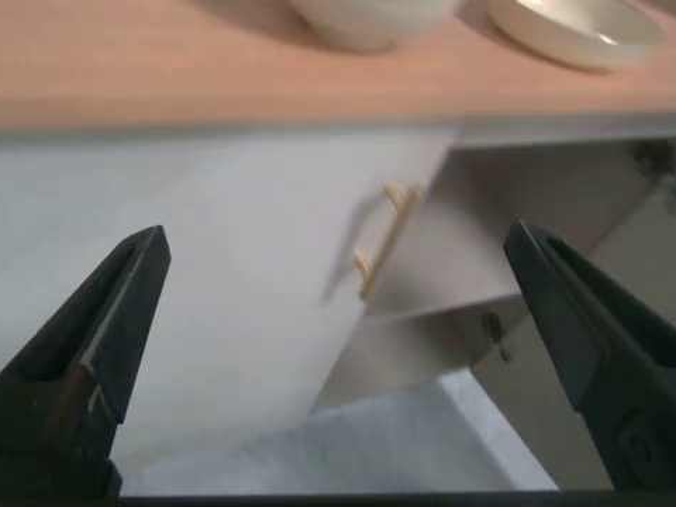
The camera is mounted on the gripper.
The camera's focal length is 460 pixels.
Checking point (62, 169) against point (559, 226), the one with less depth is point (62, 169).
In camera coordinates, point (313, 106) has a depth of ten inches.
Relative to point (95, 69), point (448, 52) is further back by five inches.
The estimated depth of point (42, 49) from the camera is eight inches.
The distance of point (62, 169) from point (313, 106) is about five inches.
Seen from the camera, point (16, 134) lies at a depth of eight inches.
